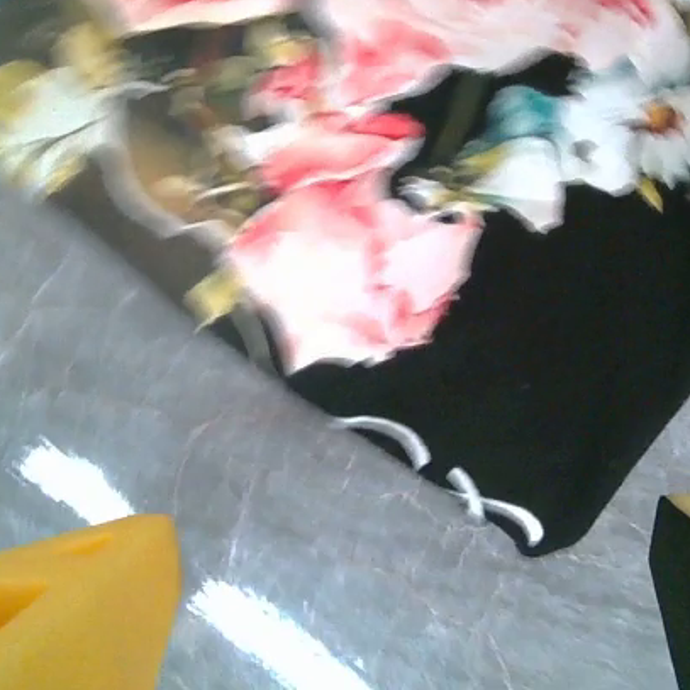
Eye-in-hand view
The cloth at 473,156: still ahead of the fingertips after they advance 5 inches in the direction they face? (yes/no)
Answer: No.
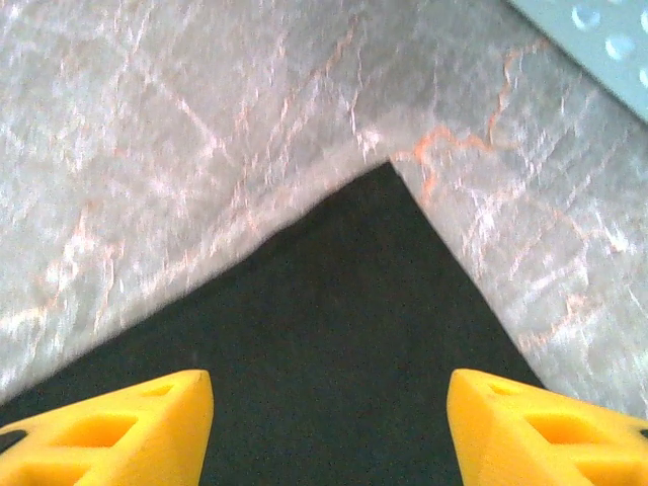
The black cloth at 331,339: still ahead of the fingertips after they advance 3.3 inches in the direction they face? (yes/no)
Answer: No.
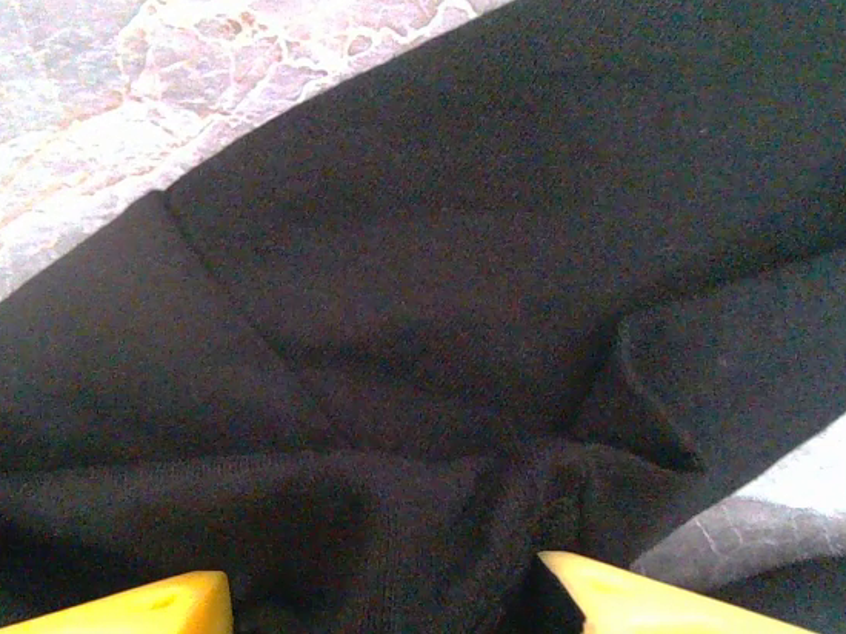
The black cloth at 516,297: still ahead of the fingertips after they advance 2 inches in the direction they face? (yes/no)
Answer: No.
